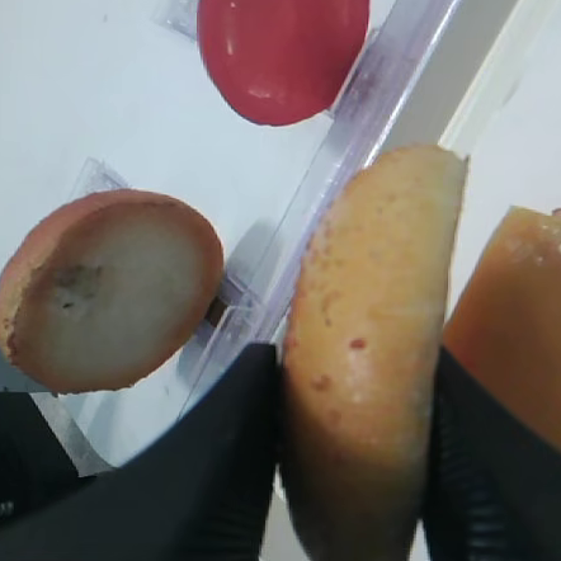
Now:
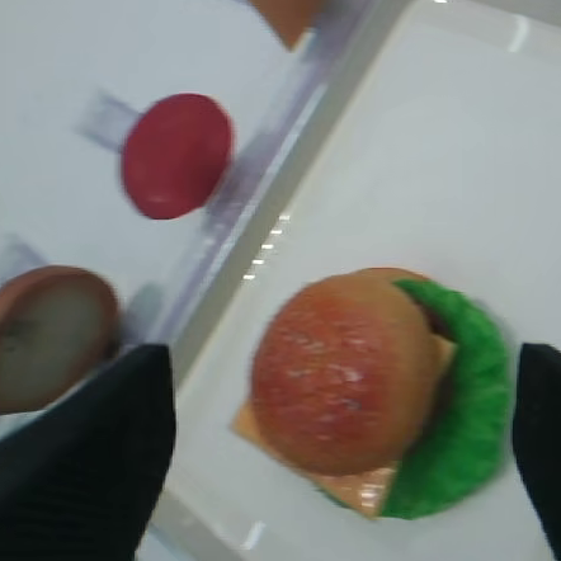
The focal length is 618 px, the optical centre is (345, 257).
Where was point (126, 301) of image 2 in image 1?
[230, 246]
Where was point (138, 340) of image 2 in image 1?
[245, 299]
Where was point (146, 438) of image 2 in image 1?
on the gripper
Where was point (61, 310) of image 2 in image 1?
[137, 253]
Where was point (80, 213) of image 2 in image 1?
[175, 133]
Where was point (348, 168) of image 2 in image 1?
[558, 29]
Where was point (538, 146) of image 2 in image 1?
out of view
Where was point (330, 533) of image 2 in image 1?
out of view
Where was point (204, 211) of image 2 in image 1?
[331, 117]
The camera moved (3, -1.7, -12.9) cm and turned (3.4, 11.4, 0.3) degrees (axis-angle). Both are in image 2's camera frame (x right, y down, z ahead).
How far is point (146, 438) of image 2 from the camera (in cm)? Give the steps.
Match in image 1: it moves with the camera, so can't triangulate
Depth ~ 10.5 cm
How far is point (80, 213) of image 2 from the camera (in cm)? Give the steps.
Match in image 1: (175, 133)
Lens distortion: small
Corrected for the turn = (175, 133) rotated by (-3.4, -11.4, -0.3) degrees = (35, 164)
Disparity in y = 164 - 213 = -49 px
Pixels from centre = 164 - 257 = -93 px
Depth = (focal length * move down - pixels from centre * move ahead) / disparity = (618 * (-1.7) - (-93) * (-12.9)) / (-49) = (-1050.6 - 1199.7) / (-49) = -2250.3 / (-49) = 45.9 cm
